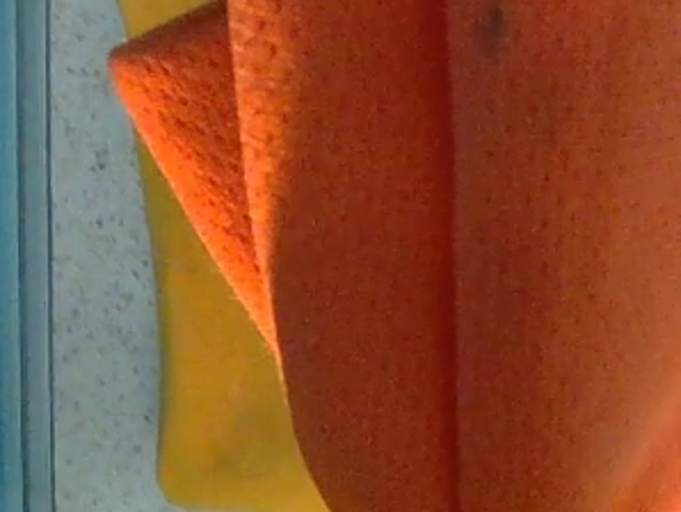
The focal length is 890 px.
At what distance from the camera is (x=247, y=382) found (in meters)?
0.29

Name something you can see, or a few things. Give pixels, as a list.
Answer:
- orange t-shirt [668,170]

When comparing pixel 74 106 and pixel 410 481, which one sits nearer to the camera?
pixel 410 481

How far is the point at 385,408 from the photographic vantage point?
65mm

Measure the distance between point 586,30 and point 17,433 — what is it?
342 millimetres

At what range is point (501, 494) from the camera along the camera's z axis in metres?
0.06

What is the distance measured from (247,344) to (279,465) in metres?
0.04

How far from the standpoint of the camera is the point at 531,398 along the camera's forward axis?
6.4cm

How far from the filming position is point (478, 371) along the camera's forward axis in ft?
0.21

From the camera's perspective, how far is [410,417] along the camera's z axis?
2.56 inches

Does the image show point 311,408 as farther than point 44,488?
No

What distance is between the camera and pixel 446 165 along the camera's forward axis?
63mm

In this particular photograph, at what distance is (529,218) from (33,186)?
309 millimetres

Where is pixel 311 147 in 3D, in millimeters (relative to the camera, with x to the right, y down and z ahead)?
(-2, -8, 63)

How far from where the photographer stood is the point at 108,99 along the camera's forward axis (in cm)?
32.7

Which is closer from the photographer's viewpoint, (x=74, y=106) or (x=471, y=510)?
(x=471, y=510)

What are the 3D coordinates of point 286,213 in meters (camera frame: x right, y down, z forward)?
(-0.004, -0.003, 0.064)
